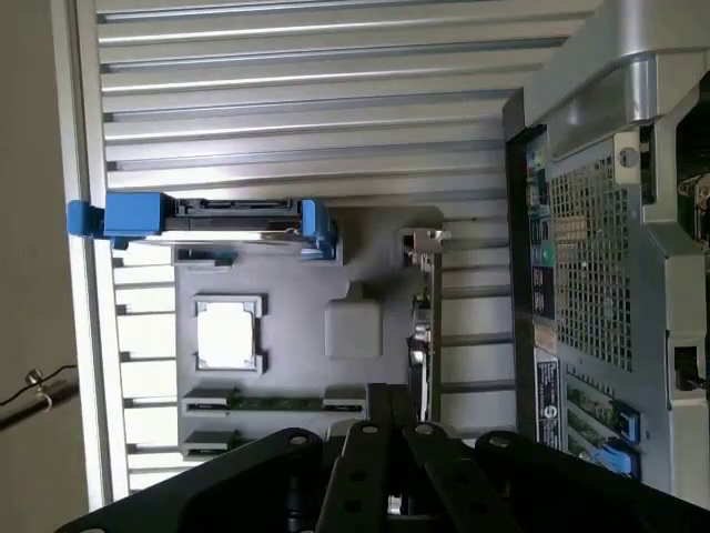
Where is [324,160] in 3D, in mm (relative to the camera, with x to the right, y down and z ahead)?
(-24, -92, 360)

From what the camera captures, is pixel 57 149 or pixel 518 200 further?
pixel 57 149

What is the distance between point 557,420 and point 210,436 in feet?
0.909

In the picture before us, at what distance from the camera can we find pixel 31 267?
1.267 meters

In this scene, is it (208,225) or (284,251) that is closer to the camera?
(208,225)

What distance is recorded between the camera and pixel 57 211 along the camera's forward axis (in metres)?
1.254

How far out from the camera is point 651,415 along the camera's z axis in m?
0.204

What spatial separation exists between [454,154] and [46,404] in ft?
1.890

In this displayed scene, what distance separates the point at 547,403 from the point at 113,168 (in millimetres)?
404

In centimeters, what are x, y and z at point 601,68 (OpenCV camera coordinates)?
(11.7, -9.6, 20.4)

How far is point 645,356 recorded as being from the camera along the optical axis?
206mm

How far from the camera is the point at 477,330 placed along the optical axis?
362 millimetres

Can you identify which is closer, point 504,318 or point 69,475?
point 504,318

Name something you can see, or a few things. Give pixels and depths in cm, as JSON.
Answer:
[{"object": "ram", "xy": [282, 402], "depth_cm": 34.9}, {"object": "square chip", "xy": [227, 333], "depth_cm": 34.3}]

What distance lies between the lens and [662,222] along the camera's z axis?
0.202 m

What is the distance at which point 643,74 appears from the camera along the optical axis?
192mm

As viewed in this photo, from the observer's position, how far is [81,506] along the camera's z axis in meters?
1.285

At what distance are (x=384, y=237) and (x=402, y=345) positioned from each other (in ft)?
0.291
